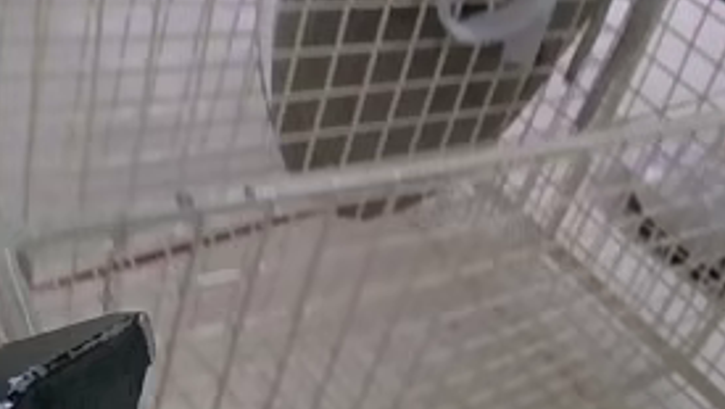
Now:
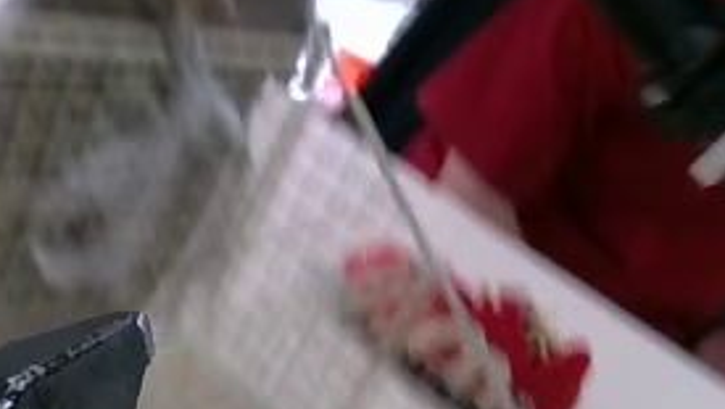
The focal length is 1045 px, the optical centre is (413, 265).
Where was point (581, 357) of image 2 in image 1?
out of view
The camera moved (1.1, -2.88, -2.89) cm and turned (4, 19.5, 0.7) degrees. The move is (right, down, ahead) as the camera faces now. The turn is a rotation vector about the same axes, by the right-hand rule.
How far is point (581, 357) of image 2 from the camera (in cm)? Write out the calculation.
Match in image 1: out of view, so can't triangulate
Depth ≈ 54.2 cm
